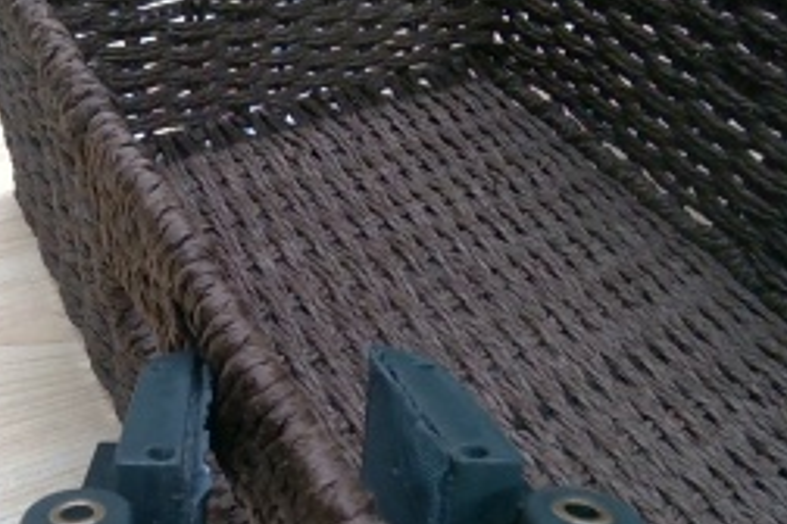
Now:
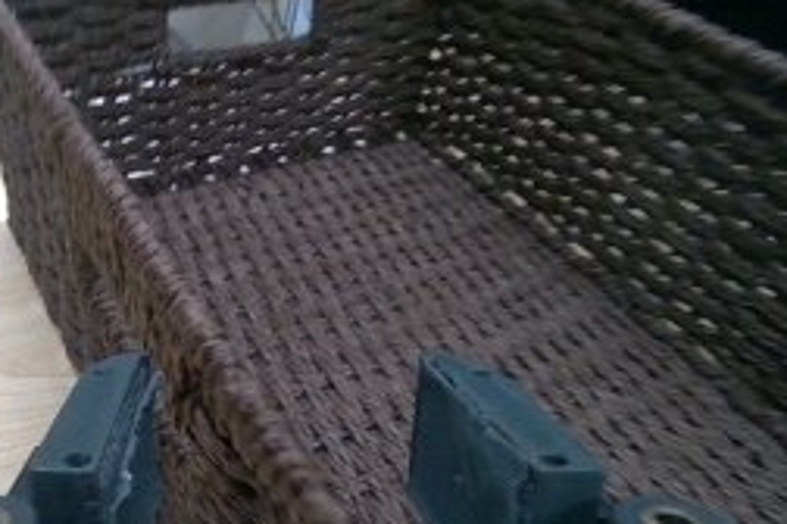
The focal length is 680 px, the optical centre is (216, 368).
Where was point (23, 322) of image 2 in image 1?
[0, 280]
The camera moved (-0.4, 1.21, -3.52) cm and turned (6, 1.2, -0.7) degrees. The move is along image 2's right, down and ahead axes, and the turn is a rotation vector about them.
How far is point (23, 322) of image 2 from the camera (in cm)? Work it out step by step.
Match in image 1: (0, 280)
Lens distortion: small
With the camera's turn undone = (0, 280) rotated by (-6, -1.2, 0.7) degrees = (-13, 349)
Shift in x = -13 - 23 = -36 px
Pixels from centre = -13 - 216 = -229 px
Depth = (focal length * move right - pixels from centre * move ahead) / shift = (680 * (-0.4) - (-229) * (-3.52)) / (-36) = (-272 - 806.08) / (-36) = -1078.08 / (-36) = 29.9 cm
